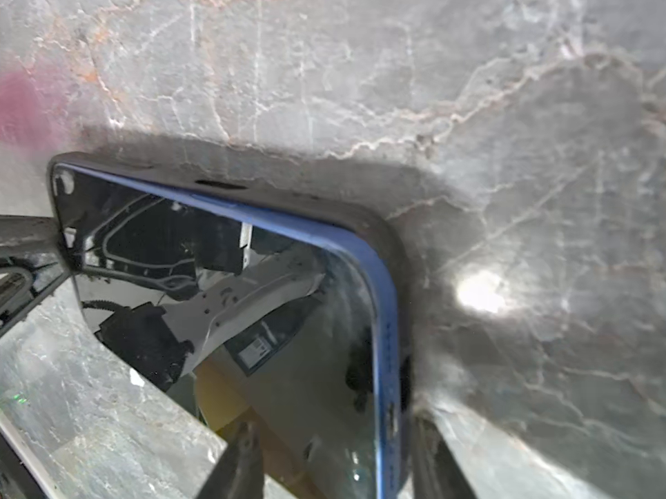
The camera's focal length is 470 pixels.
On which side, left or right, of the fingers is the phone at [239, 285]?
Left

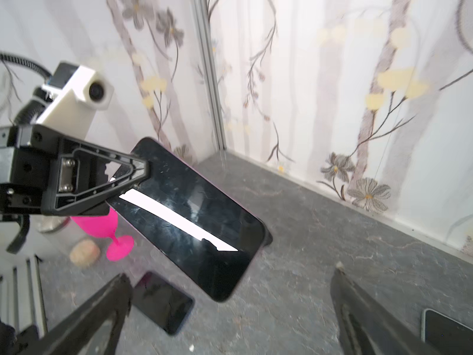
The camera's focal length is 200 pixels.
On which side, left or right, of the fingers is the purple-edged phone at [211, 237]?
Left

